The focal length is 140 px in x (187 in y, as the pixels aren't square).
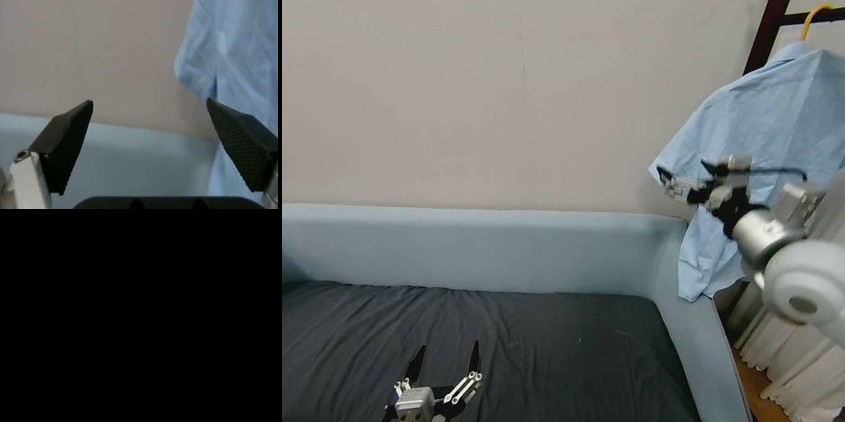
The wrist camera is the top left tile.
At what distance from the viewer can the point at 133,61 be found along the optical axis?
0.584m

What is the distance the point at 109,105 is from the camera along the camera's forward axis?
65.6cm

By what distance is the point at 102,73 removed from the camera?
0.623 m

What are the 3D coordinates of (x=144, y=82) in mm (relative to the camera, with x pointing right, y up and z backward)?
(29, 71, -598)

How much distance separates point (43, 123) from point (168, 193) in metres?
0.660

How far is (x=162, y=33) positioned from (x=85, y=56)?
33.8cm

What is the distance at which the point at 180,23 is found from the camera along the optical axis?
20.44 inches

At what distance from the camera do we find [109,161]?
25.40 inches

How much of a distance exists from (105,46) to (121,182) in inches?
18.08

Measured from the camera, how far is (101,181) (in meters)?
0.676

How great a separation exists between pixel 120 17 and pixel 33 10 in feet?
1.275

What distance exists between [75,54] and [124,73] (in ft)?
0.746

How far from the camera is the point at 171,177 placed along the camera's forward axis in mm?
588

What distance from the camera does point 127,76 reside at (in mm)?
606

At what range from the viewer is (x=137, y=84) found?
60.7 centimetres

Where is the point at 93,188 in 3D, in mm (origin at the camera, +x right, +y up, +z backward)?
(-216, -310, -696)

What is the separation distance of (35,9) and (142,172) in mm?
700

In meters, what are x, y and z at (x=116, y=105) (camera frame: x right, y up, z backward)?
(-0.096, -0.002, -0.649)
